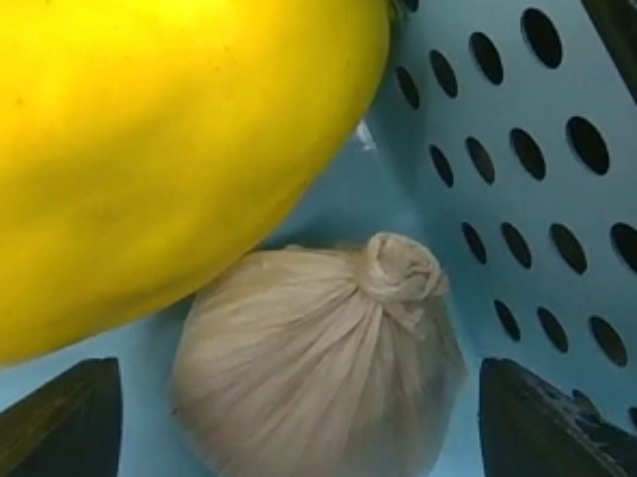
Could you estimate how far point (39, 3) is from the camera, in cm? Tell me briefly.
The range from the camera to point (39, 3) is 11.2 centimeters.

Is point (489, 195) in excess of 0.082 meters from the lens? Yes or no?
Yes

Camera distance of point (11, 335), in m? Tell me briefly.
From the lens, point (11, 335) is about 0.127 meters away.

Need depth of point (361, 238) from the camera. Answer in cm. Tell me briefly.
The camera sees point (361, 238) at a depth of 17.7 centimeters.

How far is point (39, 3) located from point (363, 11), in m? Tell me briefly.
A straight line from point (39, 3) to point (363, 11) would be 0.045 meters long.

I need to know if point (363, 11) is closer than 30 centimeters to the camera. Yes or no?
Yes

